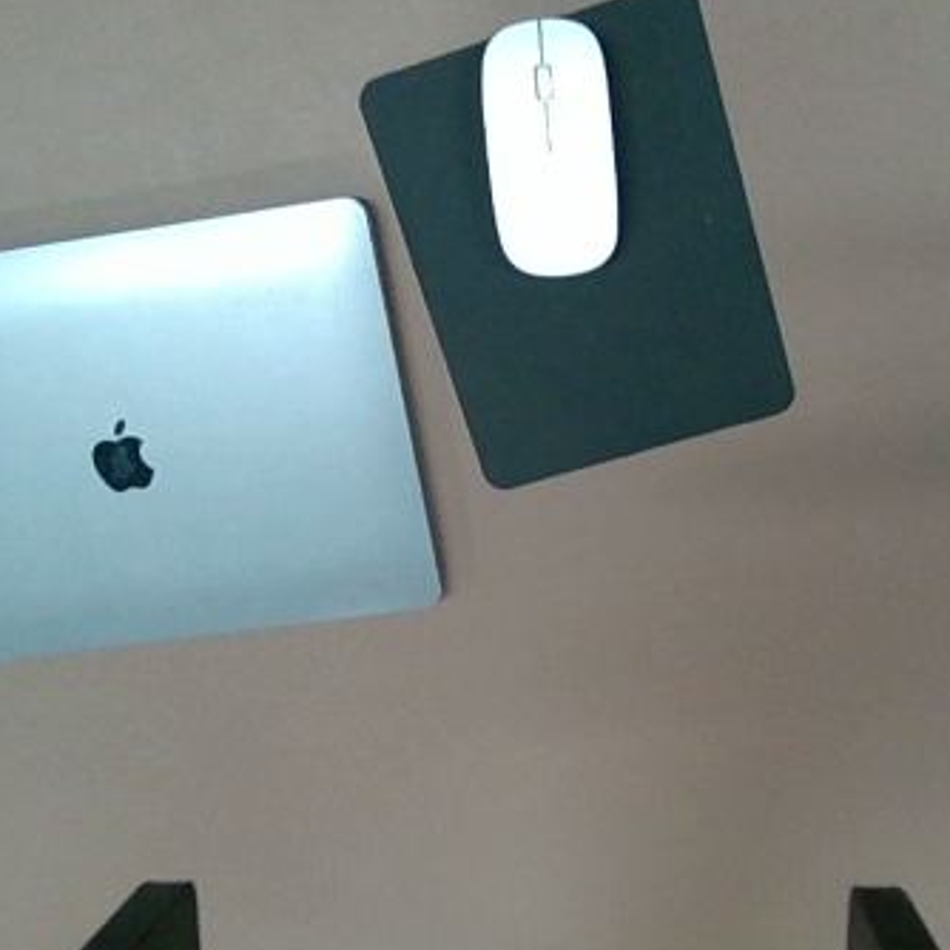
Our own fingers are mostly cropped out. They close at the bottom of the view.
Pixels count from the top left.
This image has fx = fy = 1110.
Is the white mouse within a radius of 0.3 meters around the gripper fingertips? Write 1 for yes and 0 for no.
0
